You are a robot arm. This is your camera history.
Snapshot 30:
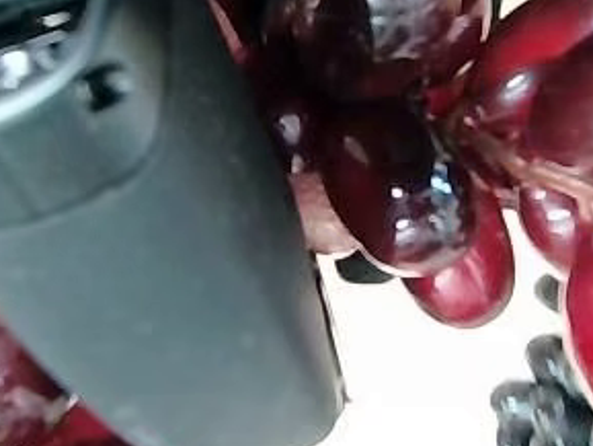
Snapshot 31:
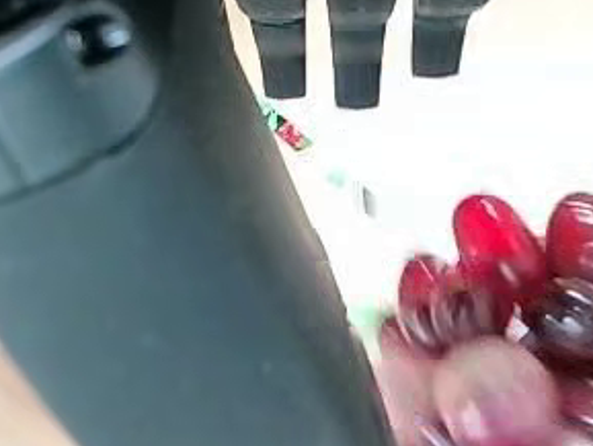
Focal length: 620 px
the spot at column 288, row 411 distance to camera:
7.4 cm
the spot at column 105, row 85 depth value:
5.1 cm
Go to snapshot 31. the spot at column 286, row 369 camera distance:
7.1 cm
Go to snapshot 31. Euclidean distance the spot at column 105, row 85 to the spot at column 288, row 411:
4.3 cm
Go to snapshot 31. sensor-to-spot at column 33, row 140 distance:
5.0 cm
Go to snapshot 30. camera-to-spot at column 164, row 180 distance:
5.5 cm
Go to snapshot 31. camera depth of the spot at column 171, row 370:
6.5 cm
